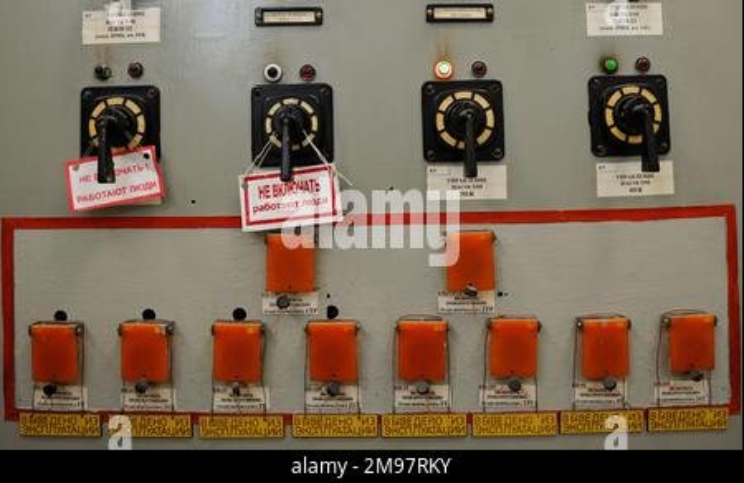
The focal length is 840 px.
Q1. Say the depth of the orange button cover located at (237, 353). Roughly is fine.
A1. 33 inches

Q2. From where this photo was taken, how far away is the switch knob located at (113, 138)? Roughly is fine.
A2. 33 inches

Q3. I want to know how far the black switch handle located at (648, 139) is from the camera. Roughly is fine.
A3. 32 inches

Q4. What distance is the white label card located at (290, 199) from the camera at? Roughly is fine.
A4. 33 inches

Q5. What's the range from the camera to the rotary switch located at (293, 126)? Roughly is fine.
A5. 32 inches

